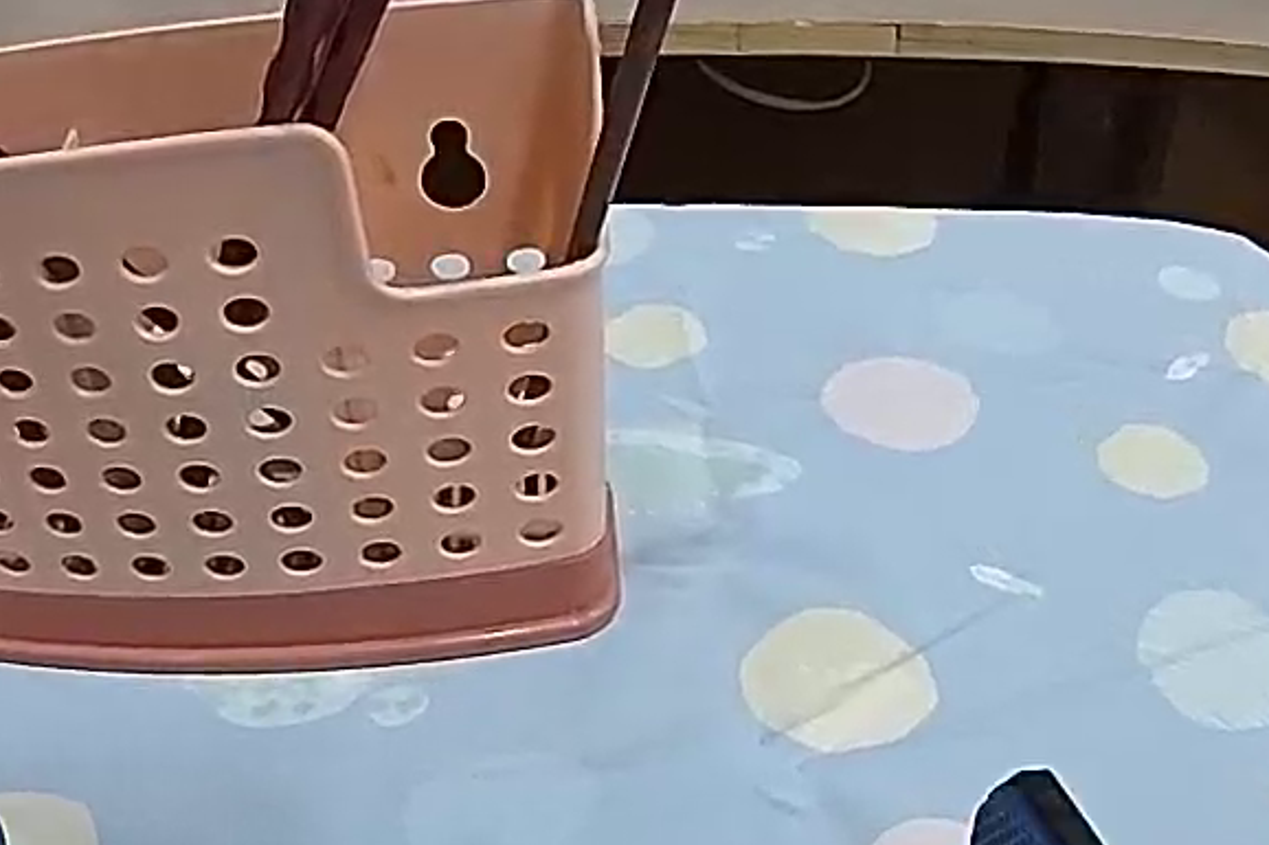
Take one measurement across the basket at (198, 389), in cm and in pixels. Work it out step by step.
True span ~ 16.0 cm
Opposite edges: (166, 26), (229, 670)
Apparent span = sqrt((229 - 166)**2 + (670 - 26)**2) = 647 px
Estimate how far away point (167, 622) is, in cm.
33.6
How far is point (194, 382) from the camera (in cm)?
28.8
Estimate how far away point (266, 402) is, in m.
0.291
